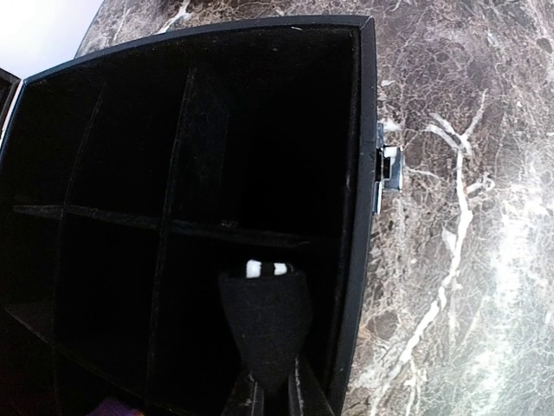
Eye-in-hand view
**Question:** please estimate depth for the surface at [450, 212]
A: 11.7 inches
B: 23.9 inches
C: 2.8 inches
D: 5.7 inches
**Answer:** D: 5.7 inches

**Question:** Estimate the distance between the camera and the surface at [206, 62].
A: 5.4 inches
B: 10.6 inches
C: 2.8 inches
**Answer:** A: 5.4 inches

**Question:** What depth does the camera see the surface at [405, 118] at?
A: 25.4 inches
B: 6.3 inches
C: 12.7 inches
D: 3.2 inches
**Answer:** B: 6.3 inches

